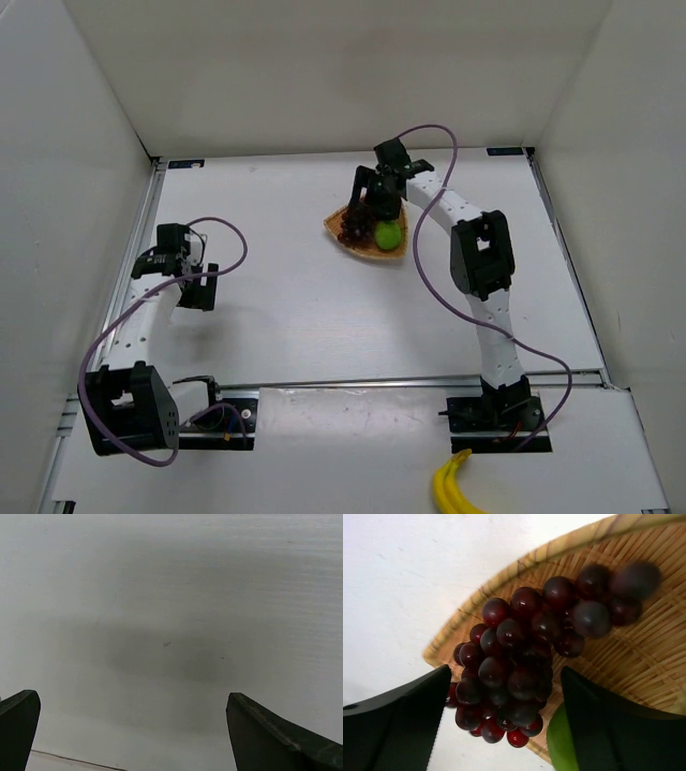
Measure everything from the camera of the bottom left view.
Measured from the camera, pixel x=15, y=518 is 21.5 centimeters away.
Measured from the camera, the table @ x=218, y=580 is 20.7 centimeters away.
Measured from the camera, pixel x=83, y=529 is 20.9 centimeters away.
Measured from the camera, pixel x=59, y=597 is 23.4 centimeters away.
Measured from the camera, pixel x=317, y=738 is 9.4 centimeters away.
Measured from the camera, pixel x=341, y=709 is 22.9 centimeters away.
